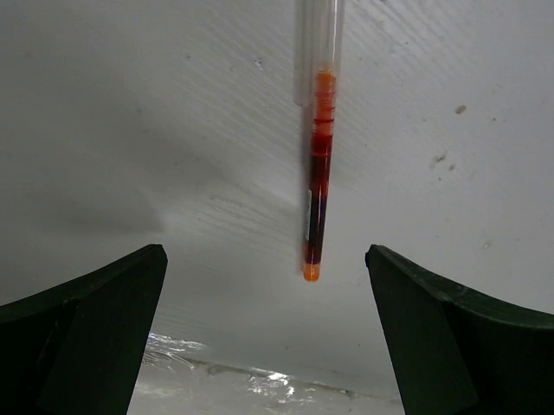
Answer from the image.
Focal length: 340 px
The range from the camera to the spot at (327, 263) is 0.198 m.
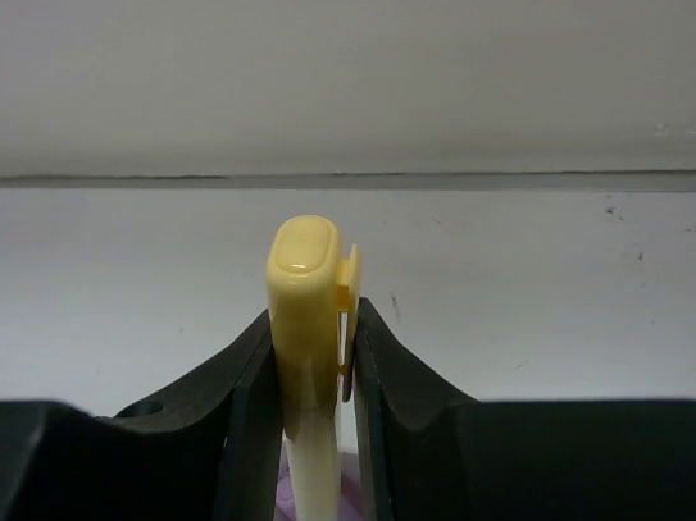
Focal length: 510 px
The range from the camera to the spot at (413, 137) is 0.441 m.
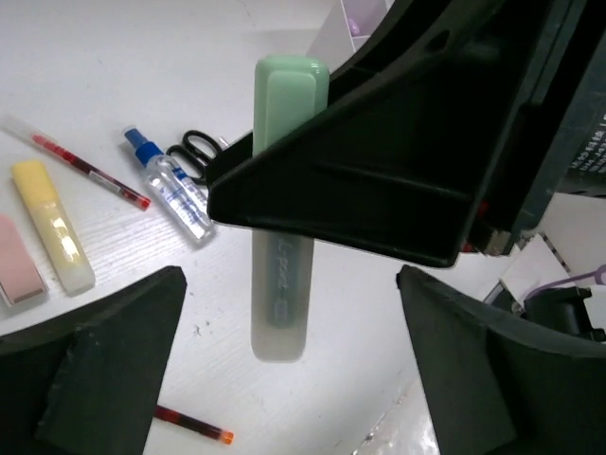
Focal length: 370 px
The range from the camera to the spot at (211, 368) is 0.330 m.
